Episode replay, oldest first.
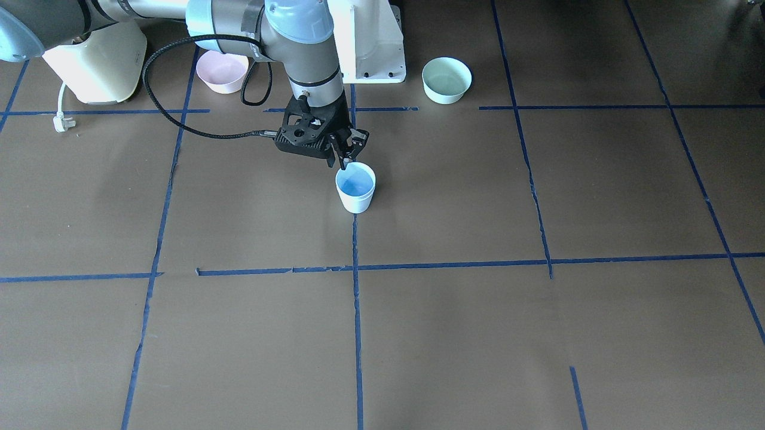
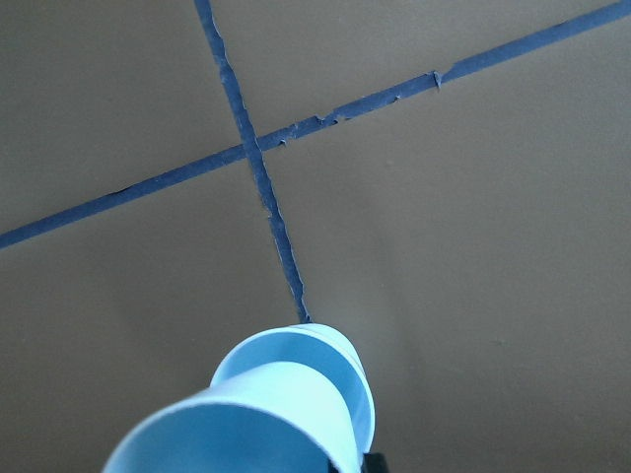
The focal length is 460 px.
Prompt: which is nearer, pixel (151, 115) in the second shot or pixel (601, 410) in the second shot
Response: Pixel (601, 410) in the second shot

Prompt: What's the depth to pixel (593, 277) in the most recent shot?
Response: 26.9 centimeters

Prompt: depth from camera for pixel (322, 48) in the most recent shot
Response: 29.6 centimeters

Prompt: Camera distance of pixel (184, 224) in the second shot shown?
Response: 30.4 centimeters

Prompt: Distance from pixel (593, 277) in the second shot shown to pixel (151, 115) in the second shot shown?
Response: 29.8 centimeters

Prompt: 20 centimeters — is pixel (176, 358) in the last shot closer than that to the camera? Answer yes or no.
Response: No

